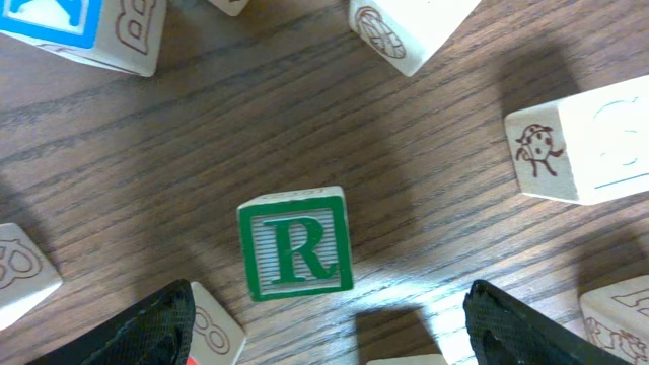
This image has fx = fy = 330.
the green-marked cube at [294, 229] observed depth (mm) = 90
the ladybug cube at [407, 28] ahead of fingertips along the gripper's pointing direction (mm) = 27
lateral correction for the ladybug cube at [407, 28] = right
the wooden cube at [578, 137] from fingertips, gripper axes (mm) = right 69, up 45, forward 14
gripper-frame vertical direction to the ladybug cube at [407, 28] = up
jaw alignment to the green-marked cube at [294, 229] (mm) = left 8, up 21
